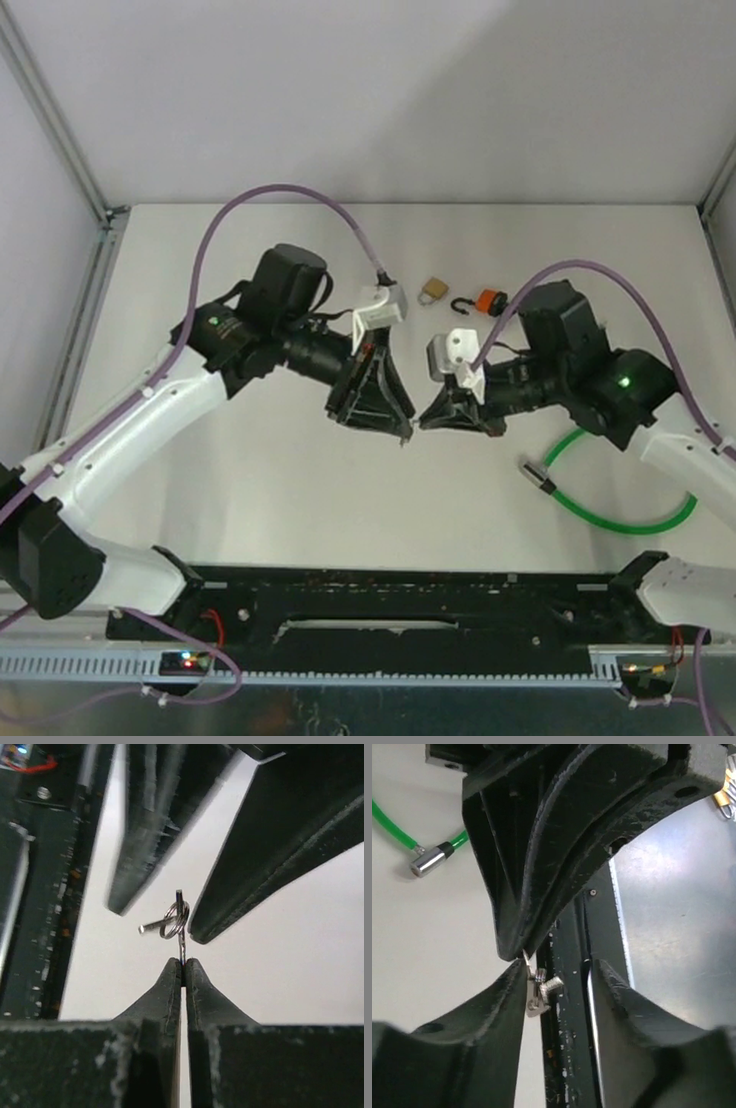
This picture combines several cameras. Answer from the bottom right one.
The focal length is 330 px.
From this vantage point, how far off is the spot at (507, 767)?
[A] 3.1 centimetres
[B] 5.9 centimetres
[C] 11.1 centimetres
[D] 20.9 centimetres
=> [C] 11.1 centimetres
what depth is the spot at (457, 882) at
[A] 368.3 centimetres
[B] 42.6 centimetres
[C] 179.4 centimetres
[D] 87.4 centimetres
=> [B] 42.6 centimetres
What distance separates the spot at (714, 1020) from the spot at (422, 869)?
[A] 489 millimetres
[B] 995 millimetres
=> [A] 489 millimetres
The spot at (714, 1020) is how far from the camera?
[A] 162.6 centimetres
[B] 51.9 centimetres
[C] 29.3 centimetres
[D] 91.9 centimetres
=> [B] 51.9 centimetres
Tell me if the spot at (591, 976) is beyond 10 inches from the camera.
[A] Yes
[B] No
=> [A] Yes
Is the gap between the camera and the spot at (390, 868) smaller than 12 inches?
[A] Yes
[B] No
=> [B] No
